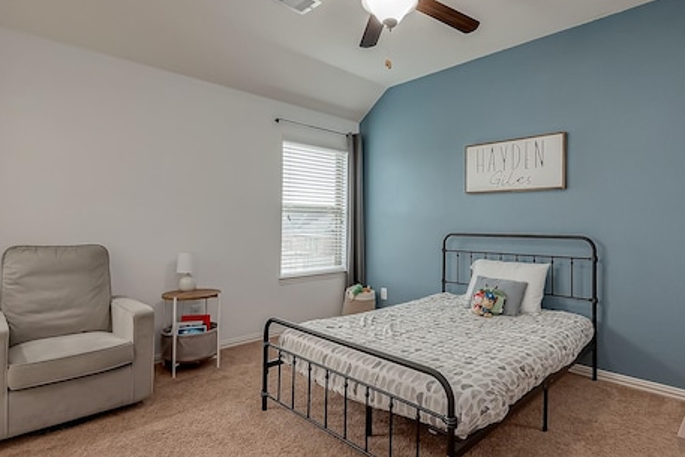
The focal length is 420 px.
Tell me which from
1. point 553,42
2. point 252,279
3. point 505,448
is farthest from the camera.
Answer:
point 252,279

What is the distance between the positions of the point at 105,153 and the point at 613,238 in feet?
13.1

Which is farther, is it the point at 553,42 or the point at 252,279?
the point at 252,279

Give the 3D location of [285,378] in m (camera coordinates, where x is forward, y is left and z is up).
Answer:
(3.35, 0.43, -1.17)

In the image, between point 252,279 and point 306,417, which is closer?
point 306,417

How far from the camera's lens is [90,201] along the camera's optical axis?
11.2 feet

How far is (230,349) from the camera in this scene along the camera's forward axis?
4051 millimetres

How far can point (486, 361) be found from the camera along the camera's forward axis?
6.82ft

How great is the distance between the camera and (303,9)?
8.16ft

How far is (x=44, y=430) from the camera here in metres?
2.57

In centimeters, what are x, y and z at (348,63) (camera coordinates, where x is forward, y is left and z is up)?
(413, -8, 161)

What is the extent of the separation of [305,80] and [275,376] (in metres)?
2.79

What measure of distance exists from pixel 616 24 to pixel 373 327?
2.90 metres

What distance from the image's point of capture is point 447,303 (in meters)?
3.49

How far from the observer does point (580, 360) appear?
10.2 ft

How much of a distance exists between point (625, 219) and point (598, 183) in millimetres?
340

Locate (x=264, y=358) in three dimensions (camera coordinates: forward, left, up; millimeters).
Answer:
(2672, 470, -810)

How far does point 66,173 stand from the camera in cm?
331

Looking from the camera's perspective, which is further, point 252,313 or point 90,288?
point 252,313

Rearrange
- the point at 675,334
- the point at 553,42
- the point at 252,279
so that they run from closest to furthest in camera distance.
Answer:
the point at 675,334
the point at 553,42
the point at 252,279

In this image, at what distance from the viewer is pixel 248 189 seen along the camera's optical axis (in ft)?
14.0

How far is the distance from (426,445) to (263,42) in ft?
10.7

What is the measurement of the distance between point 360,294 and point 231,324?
54.8 inches
